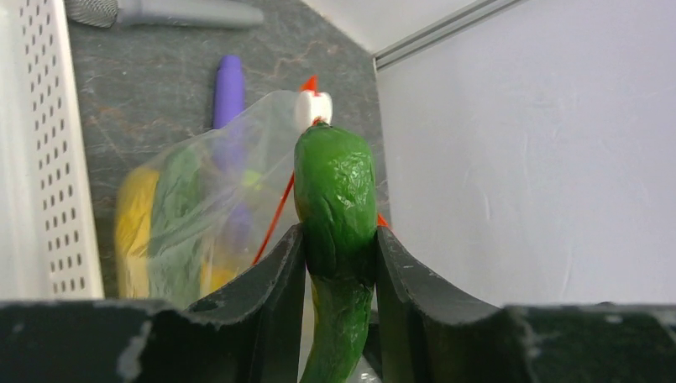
Operator: Quick one: point (404,211) or point (191,66), which is farther out from the camera?
Robot: Point (404,211)
Operator: Is point (141,164) nearer to the point the photo was taken from than point (556,268)? Answer yes or no.
Robot: Yes
Operator: Along the viewing direction, how far away is point (122,170)?
Robot: 13.0 inches
